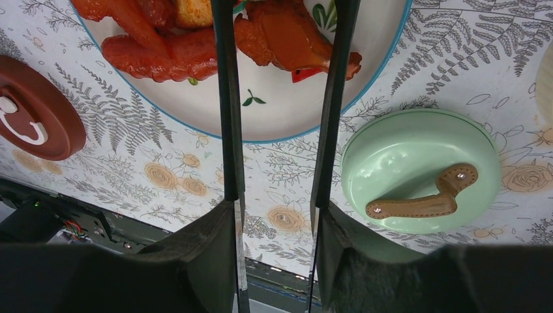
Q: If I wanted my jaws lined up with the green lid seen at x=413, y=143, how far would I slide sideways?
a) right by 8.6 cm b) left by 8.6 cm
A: a
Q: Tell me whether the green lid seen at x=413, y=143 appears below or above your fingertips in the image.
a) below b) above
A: b
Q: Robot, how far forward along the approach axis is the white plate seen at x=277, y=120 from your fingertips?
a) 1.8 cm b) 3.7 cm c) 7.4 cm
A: c
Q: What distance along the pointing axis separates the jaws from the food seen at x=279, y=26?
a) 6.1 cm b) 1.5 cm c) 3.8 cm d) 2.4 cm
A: a
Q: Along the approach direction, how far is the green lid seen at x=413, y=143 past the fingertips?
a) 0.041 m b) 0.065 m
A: a
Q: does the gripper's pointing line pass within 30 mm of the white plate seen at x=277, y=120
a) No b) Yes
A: b
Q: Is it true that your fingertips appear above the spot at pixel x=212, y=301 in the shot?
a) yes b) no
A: a
